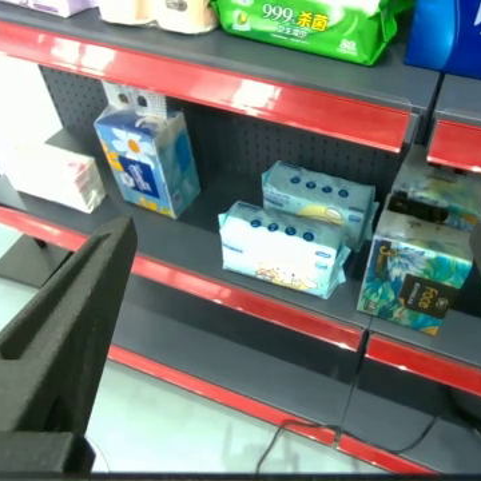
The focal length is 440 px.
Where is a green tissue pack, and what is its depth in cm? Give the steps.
Location: (341, 28)
Edges: (230, 32), (394, 32)
Apparent size = 394 − 230 = 164 px
True size ≈ 18.1 cm
Distance from the camera = focal length × true size ÷ apparent size = 440 × 18.1 ÷ 164 = 48.6 cm
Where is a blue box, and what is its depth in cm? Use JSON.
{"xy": [144, 140], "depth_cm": 72.9}
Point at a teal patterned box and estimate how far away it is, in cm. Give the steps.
Location: (421, 255)
Edges: (372, 251), (463, 281)
Apparent size = √((463 − 372)² + (281 − 251)²) = 96 px
True size ≈ 12.5 cm
Distance from the camera = focal length × true size ÷ apparent size = 440 × 12.5 ÷ 96 = 57.3 cm
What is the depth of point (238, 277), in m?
0.755
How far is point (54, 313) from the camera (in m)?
0.091
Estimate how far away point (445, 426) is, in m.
0.958
